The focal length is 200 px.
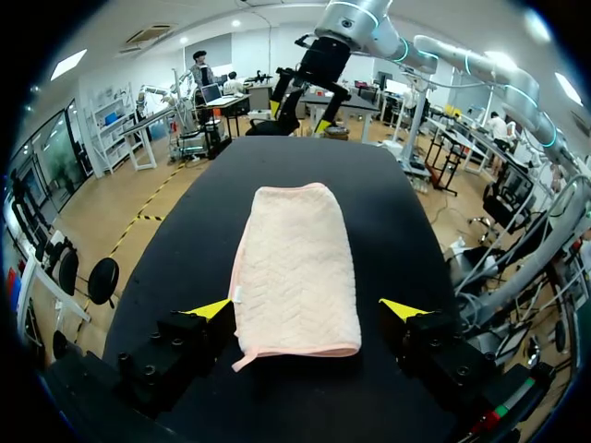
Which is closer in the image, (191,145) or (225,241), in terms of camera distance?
(225,241)

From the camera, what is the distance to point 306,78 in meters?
0.265

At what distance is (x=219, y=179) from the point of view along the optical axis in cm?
52.5

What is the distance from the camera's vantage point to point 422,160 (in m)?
2.242

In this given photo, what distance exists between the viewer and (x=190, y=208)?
0.435 m

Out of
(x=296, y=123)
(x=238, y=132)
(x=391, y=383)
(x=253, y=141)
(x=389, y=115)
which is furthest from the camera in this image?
(x=389, y=115)

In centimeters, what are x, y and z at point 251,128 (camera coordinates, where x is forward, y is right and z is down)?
(178.5, -53.1, -103.1)

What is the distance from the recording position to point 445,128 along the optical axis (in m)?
1.562

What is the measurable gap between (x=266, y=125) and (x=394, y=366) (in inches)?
80.45

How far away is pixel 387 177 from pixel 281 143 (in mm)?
416

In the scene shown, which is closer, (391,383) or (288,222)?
(391,383)

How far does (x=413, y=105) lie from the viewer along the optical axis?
79.51 inches

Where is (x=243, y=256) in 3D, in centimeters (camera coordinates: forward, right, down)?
(33.6, -10.7, 4.9)

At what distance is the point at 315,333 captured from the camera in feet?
0.726

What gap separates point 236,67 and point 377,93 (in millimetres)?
3302

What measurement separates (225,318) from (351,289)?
0.218 metres

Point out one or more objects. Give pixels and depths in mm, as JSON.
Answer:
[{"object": "towel", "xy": [295, 273], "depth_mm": 296}]

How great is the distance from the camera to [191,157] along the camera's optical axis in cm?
215.1
